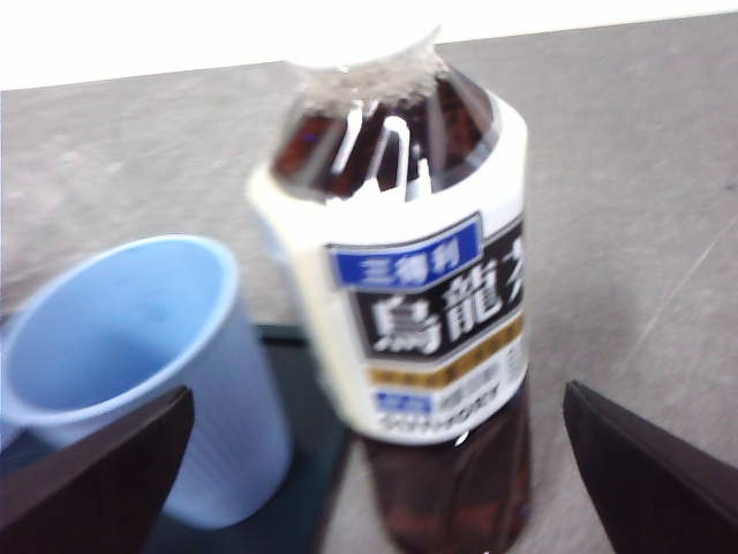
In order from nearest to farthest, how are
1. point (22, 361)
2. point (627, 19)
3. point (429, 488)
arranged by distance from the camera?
point (429, 488) < point (22, 361) < point (627, 19)

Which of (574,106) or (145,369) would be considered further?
(574,106)

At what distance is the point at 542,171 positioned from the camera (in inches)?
14.91

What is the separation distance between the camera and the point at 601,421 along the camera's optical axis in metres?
0.103

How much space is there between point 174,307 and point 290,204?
5.99 inches

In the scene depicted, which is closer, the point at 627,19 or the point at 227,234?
the point at 227,234

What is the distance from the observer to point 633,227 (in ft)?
1.049

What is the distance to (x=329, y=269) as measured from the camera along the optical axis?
0.102 m

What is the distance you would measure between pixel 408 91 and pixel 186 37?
0.634 metres

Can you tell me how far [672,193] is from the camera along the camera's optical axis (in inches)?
13.18

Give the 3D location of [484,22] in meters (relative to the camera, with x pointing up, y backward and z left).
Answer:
(0.270, -0.558, -0.114)

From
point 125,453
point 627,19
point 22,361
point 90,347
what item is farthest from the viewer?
point 627,19

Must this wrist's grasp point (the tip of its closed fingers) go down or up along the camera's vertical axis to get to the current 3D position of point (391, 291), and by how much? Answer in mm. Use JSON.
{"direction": "up", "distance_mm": 27}

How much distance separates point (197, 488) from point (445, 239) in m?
0.165

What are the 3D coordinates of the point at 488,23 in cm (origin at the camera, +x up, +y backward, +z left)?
(26.9, -55.9, -11.8)

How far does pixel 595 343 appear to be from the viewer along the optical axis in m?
0.265

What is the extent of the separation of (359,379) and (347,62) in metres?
0.071

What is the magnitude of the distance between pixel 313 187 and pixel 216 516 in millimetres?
184

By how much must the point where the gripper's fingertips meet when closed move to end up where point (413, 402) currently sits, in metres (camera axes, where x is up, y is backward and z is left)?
(-0.001, -0.002, -0.007)

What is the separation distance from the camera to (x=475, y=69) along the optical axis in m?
0.520

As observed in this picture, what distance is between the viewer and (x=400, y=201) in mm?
92

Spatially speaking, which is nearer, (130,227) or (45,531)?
(45,531)

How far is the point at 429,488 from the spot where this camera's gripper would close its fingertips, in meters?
0.051

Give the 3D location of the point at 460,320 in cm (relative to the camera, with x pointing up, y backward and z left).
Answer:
(-0.9, -10.9, -1.7)

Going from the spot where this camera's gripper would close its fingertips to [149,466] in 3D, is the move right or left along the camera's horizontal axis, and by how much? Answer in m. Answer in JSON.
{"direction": "left", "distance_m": 0.046}

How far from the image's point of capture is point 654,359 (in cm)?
25.3

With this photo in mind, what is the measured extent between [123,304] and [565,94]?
1.291 feet
